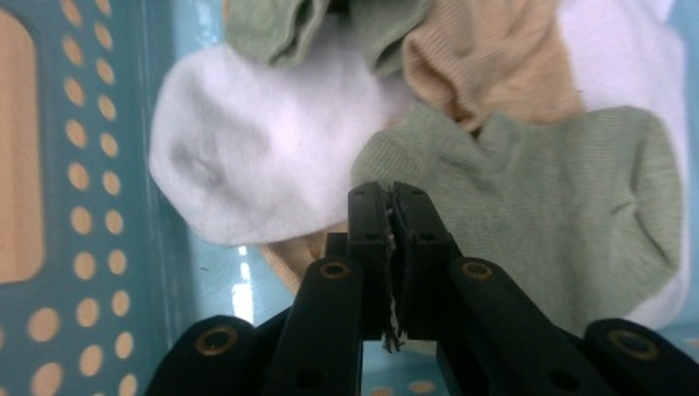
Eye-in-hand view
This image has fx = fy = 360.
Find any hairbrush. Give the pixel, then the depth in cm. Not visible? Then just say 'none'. none
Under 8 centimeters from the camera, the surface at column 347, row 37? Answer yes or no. No
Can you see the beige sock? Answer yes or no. Yes
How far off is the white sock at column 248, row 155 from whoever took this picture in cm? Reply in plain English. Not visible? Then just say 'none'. It's about 13.4 centimeters away.
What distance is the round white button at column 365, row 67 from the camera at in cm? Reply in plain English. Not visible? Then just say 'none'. none
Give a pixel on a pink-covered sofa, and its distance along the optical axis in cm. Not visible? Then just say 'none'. none
